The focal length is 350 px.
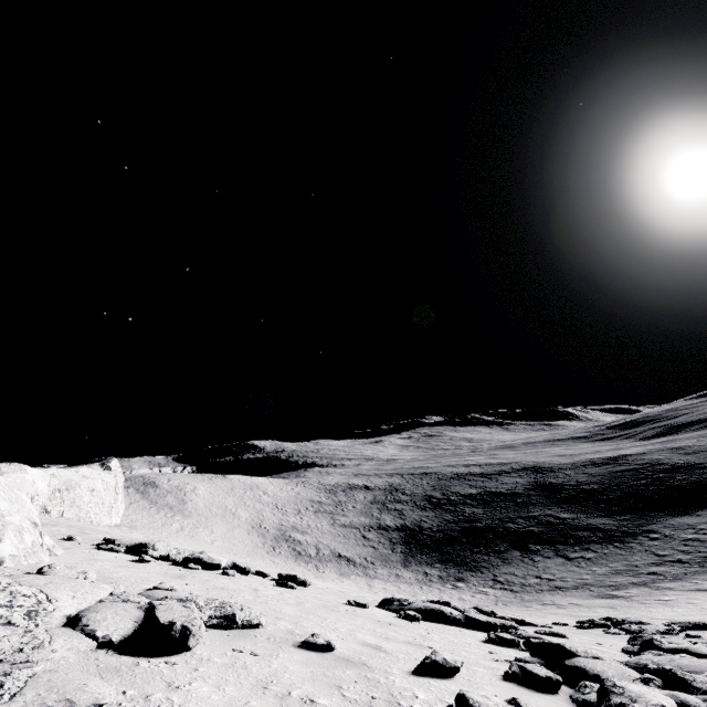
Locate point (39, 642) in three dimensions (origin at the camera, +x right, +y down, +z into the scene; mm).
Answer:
(-2829, 2600, 3182)

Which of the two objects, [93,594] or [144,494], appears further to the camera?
[144,494]

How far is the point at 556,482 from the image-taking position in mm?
71000

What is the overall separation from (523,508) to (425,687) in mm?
67706

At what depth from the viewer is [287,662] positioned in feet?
13.1

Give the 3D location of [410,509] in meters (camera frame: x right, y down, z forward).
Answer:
(11.33, 31.12, 70.38)

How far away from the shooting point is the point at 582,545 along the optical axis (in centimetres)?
4303

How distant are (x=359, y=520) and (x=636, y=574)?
43.4 m

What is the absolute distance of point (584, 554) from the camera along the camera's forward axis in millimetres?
40438

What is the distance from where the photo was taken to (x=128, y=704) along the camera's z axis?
2.58 m

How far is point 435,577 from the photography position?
145ft

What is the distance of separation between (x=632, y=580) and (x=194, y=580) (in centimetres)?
3810

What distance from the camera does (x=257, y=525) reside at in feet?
193

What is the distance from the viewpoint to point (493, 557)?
45.9 metres

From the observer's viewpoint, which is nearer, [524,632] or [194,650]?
[194,650]

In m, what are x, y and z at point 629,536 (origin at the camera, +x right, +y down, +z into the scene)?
(32.89, 21.82, 42.19)

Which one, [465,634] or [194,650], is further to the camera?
[465,634]

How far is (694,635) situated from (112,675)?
1882cm

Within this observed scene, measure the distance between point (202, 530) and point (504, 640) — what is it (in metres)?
53.8

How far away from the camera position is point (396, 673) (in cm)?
417

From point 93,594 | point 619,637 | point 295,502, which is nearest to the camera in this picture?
point 93,594

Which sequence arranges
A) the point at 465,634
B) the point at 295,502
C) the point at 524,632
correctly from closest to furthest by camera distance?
the point at 465,634 < the point at 524,632 < the point at 295,502

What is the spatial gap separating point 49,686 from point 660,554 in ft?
163
